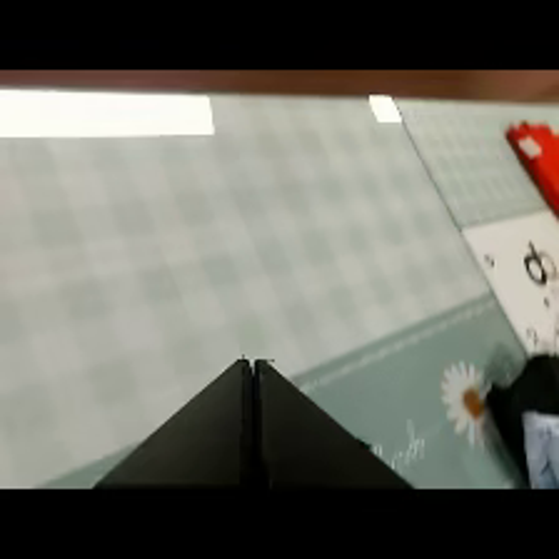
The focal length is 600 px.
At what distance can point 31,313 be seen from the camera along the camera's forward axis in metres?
0.485

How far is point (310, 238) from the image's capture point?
2.326ft

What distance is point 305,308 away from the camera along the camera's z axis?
0.661 metres

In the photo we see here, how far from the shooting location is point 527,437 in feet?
2.376

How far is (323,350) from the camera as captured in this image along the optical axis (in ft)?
2.142

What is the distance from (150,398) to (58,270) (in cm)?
13.5

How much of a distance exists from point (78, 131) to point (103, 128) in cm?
2.8

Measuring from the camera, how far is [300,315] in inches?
25.70

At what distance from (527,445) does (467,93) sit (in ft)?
2.152

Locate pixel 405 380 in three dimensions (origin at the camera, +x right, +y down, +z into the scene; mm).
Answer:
(171, 108, 709)

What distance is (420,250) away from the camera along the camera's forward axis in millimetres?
825

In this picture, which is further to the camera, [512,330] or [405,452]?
[512,330]

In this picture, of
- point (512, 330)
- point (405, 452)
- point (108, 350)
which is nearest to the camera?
point (108, 350)

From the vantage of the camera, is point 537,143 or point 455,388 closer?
point 455,388

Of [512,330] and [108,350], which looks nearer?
[108,350]

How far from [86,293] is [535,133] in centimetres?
95.2

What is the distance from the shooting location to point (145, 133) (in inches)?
24.63

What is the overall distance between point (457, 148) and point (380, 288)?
379 millimetres

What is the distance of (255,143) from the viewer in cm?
71.5

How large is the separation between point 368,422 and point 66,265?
0.354m

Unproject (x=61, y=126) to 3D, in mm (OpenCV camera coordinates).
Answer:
(-189, -156, 570)

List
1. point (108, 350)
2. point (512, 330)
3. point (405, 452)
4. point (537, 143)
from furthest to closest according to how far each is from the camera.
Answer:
point (537, 143), point (512, 330), point (405, 452), point (108, 350)

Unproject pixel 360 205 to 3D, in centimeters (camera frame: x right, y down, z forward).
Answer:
(13.1, -11.0, 78.6)
